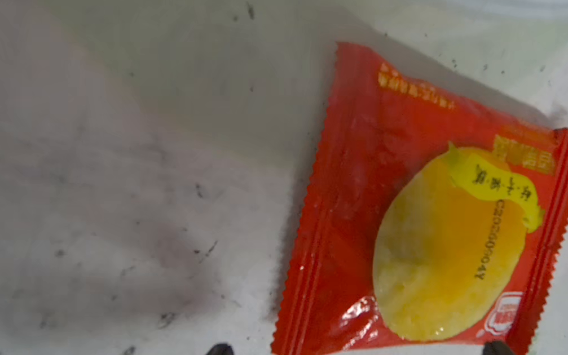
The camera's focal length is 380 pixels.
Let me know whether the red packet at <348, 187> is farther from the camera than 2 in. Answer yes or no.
yes
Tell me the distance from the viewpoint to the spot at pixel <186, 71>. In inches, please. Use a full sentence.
The camera depth at the spot at pixel <186, 71> is 3.8 in.
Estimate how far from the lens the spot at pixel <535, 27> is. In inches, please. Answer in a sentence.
The camera's distance to the spot at pixel <535, 27> comes out to 4.6 in.
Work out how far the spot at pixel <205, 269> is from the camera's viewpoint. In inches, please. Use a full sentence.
From the lens, the spot at pixel <205, 269> is about 4.4 in away.
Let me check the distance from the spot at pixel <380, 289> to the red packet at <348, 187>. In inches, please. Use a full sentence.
A string stretched from the spot at pixel <380, 289> to the red packet at <348, 187> would measure 1.2 in.
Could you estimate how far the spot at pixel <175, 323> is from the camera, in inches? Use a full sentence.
In this image, the depth of the spot at pixel <175, 323> is roughly 4.5 in.
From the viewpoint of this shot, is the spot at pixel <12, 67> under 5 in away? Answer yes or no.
yes
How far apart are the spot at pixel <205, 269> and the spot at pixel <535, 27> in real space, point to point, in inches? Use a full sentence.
The distance of the spot at pixel <205, 269> from the spot at pixel <535, 27> is about 5.2 in.
